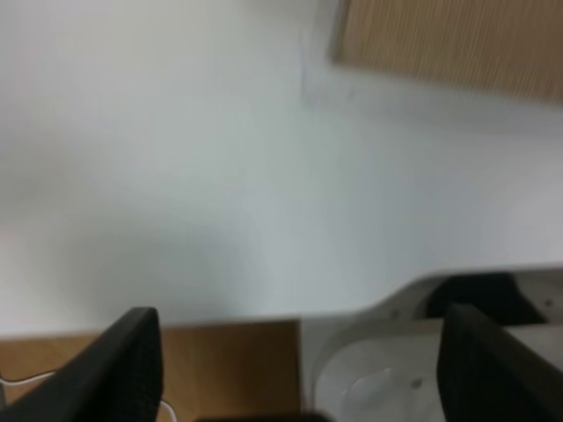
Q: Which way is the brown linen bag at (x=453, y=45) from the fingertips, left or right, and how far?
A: right: 0.094 meters
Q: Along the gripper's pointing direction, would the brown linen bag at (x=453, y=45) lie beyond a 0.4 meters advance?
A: no
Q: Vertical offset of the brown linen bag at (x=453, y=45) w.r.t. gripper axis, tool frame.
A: up: 0.044 meters
